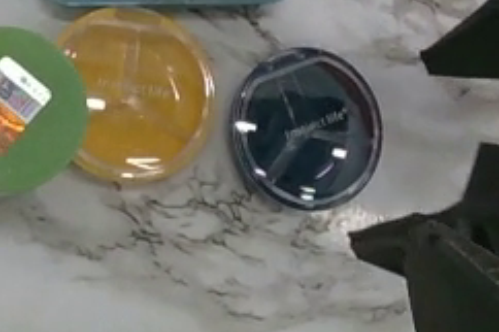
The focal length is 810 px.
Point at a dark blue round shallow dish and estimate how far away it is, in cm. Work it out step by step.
Position in the image: (304, 118)
Edges: (237, 94), (376, 163)
Apparent size = √((376 - 237)² + (163 - 94)²) = 155 px
Real size ≈ 7.3 cm
Depth = focal length × real size / apparent size = 810 × 7.3 / 155 = 38.1 cm
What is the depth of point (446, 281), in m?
0.126
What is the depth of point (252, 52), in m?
0.382
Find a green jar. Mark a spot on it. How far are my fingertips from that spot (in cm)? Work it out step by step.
Where the fingertips would meet: pixel (177, 235), depth ≈ 14.9 cm
Green jar: pixel (3, 102), depth ≈ 23.5 cm
Ahead = object depth - fingertip depth = 23.5 - 14.9 = 8.6 cm
Right of the fingertips ≈ -5.4 cm
Down from the fingertips ≈ -2.8 cm
Total distance = √(ahead² + right² + down²) = √(8.6² + (-5.4)² + (-2.8)²) = 10.5 cm
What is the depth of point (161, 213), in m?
0.357
